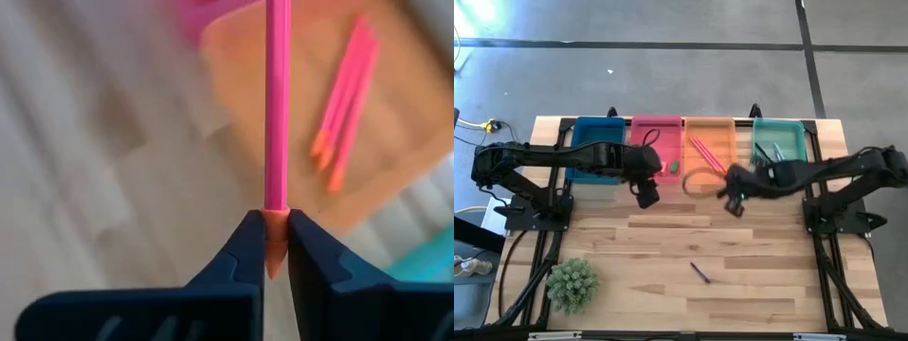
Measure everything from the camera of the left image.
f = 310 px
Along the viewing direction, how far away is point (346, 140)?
About 29.6 centimeters
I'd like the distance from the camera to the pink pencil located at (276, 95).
About 9.8 centimeters
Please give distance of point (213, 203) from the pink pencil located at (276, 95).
About 18.7 centimeters
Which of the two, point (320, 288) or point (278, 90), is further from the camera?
Point (278, 90)
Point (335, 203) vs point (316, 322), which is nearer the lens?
Point (316, 322)
